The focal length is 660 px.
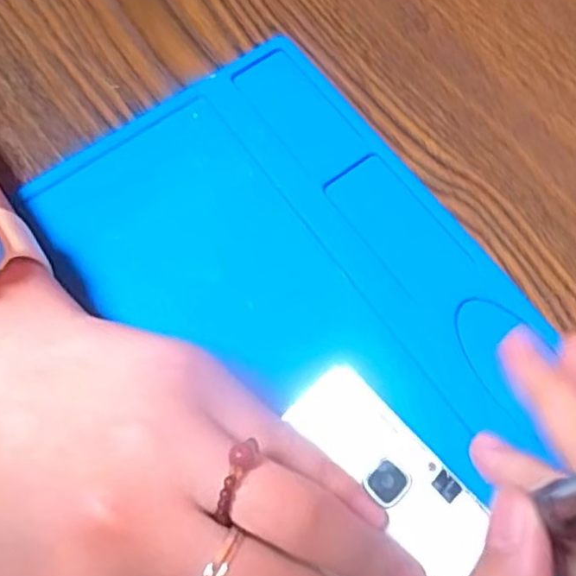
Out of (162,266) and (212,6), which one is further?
(212,6)

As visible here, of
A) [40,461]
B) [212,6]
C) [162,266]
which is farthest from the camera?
[212,6]

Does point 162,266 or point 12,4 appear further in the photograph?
point 12,4

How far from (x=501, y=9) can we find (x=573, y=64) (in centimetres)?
4.0

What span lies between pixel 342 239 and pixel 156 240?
67mm

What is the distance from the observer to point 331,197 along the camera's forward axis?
241 mm

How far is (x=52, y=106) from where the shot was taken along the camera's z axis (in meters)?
0.277

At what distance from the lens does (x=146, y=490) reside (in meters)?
0.168

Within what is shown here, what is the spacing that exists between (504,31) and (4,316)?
20.7cm

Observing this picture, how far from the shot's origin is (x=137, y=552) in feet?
0.543

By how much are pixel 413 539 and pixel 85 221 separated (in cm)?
15.6

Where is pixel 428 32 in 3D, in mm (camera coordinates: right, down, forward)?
(58, -106, 258)

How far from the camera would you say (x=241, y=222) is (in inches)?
9.67

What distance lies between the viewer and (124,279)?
24.7cm

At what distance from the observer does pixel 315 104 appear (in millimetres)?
252

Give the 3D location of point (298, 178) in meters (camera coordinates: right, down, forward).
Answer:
(0.005, -0.041, 0.245)

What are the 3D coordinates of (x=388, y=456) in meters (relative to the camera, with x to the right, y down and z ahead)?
(0.031, 0.047, 0.201)

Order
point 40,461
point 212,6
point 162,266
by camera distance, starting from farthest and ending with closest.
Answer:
point 212,6 → point 162,266 → point 40,461

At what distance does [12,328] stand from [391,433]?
111 millimetres

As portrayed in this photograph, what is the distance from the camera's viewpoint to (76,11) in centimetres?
29.3

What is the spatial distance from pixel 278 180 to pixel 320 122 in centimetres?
2.8

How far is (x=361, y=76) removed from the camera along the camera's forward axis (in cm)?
25.4
